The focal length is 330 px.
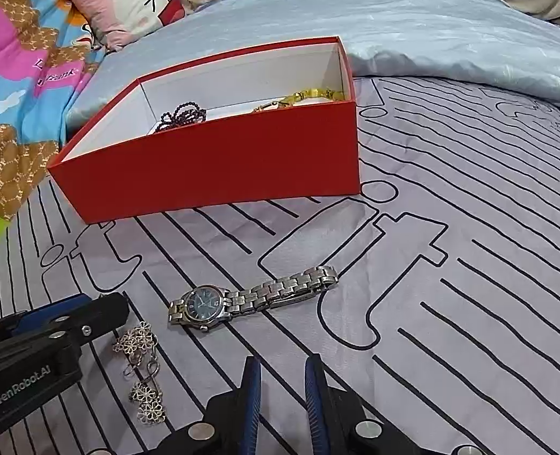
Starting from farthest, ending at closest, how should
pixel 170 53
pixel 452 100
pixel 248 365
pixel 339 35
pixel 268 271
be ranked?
1. pixel 170 53
2. pixel 339 35
3. pixel 452 100
4. pixel 268 271
5. pixel 248 365

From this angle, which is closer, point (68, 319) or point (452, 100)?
point (68, 319)

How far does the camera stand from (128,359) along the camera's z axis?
160mm

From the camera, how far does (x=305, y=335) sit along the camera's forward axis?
0.499 ft

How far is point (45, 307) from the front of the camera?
152mm

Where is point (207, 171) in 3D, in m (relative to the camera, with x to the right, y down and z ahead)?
(-0.046, -0.037, 0.209)

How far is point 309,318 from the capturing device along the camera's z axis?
0.520 feet

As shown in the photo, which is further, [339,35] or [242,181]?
[339,35]

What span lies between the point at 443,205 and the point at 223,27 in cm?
60.0

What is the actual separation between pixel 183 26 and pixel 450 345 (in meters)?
0.909

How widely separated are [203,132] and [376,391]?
0.164m

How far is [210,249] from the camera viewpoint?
202 millimetres

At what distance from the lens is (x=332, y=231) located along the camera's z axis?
0.192 m

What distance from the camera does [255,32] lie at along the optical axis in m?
0.492

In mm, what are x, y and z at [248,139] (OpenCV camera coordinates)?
(-18, -51, 190)

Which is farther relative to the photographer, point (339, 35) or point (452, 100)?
point (339, 35)

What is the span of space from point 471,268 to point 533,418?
86 mm

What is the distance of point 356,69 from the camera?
1.138ft

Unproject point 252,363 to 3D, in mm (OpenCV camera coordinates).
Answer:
(-10, 48, 111)

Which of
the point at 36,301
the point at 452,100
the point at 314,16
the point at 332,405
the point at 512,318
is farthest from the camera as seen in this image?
the point at 314,16

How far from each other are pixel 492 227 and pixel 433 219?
38 millimetres

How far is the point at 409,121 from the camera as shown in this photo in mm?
268

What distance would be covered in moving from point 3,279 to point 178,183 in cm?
20.8
